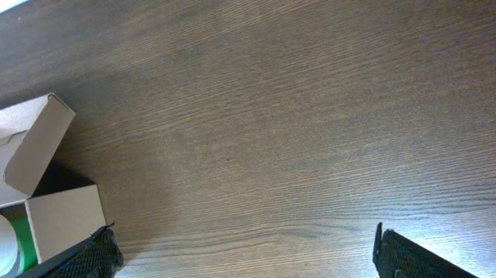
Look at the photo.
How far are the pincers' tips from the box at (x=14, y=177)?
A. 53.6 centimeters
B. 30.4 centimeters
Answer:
B. 30.4 centimeters
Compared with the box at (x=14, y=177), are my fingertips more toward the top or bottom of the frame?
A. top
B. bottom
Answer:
B. bottom
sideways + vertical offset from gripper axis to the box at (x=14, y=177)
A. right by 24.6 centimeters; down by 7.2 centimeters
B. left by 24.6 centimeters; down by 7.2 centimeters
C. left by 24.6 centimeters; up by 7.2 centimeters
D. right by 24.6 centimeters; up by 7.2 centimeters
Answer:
B. left by 24.6 centimeters; down by 7.2 centimeters
